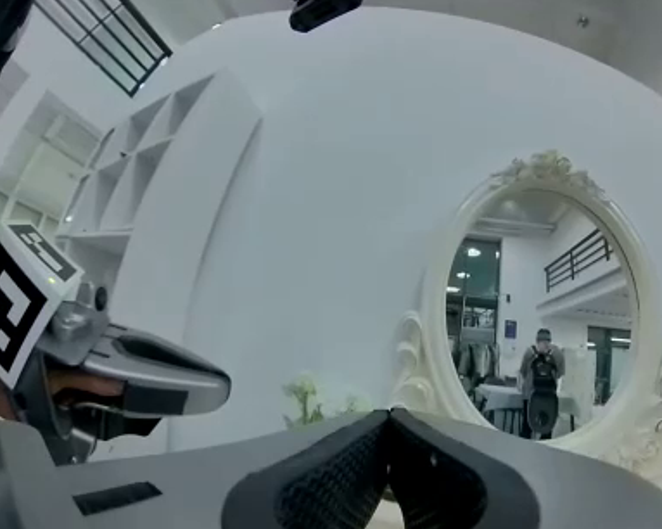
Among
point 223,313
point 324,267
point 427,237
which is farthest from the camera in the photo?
point 223,313

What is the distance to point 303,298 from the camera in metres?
0.641

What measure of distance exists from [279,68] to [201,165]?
0.697 m

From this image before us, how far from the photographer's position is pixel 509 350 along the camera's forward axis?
0.426 metres

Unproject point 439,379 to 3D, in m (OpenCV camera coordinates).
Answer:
(0.190, 0.207, 0.411)

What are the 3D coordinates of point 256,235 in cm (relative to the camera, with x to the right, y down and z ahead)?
(-21.8, -8.4, 77.0)

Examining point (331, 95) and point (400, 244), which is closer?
point (400, 244)

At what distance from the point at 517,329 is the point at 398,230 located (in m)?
0.347

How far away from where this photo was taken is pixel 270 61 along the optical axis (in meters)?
1.167

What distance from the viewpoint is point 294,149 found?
2.749 feet

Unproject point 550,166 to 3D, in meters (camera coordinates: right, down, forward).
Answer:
(0.476, -0.233, 0.440)

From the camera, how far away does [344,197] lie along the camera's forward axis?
0.693m

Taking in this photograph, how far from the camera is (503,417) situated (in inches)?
14.88

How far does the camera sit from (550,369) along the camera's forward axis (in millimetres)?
383

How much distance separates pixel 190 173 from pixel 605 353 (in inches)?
46.02

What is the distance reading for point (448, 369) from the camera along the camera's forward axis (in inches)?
16.22

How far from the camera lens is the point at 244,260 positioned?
75.8cm

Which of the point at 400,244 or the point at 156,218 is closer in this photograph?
the point at 400,244

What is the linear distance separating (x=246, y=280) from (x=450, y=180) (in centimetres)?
60.1

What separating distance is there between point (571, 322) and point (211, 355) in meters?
0.904

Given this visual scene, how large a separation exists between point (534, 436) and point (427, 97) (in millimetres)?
944

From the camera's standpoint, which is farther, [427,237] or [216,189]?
[216,189]

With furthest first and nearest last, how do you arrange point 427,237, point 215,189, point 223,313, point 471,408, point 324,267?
1. point 215,189
2. point 223,313
3. point 324,267
4. point 427,237
5. point 471,408
